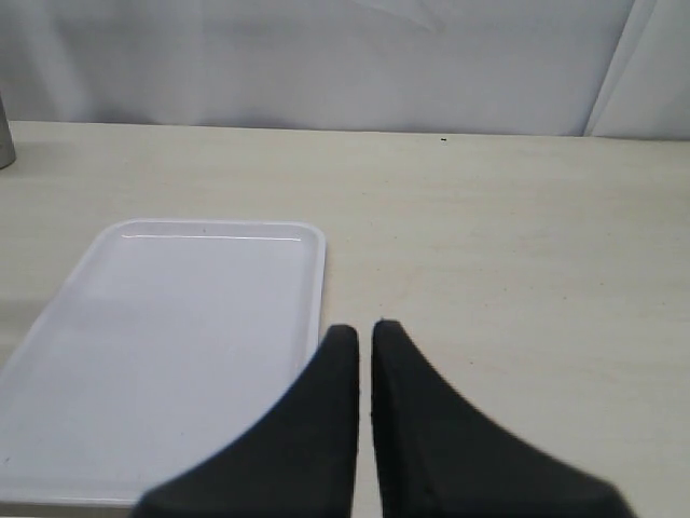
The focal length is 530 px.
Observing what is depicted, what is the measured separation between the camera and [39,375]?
36.2 cm

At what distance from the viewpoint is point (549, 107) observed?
69.3cm

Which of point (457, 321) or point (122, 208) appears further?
point (122, 208)

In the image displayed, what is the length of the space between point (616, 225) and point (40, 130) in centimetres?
70.8

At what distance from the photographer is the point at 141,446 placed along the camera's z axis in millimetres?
319

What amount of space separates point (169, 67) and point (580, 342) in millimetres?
595

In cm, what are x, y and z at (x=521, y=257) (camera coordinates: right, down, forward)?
(16.0, 1.6, 48.0)

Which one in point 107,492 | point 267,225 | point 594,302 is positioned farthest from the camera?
point 267,225

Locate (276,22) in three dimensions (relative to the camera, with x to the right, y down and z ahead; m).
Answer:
(-0.083, -0.268, 0.660)

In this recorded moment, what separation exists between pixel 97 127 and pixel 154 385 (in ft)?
1.60

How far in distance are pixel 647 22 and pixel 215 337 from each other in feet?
1.96

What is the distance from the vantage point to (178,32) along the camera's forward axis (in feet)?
2.23

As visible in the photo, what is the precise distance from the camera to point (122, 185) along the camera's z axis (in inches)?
23.06

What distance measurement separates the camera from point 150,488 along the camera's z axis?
11.57 inches

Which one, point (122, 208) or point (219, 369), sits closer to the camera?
point (219, 369)

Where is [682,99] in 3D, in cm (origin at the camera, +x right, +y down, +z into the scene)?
(42.3, -17.4, 66.9)

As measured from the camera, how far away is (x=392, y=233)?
51.0cm

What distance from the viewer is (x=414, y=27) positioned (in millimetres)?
649

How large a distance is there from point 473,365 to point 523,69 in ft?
1.45

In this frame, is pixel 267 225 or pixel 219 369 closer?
pixel 219 369

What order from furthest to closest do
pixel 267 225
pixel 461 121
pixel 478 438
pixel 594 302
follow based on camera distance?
pixel 461 121, pixel 267 225, pixel 594 302, pixel 478 438

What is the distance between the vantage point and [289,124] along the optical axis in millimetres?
739

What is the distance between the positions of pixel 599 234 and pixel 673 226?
80 mm
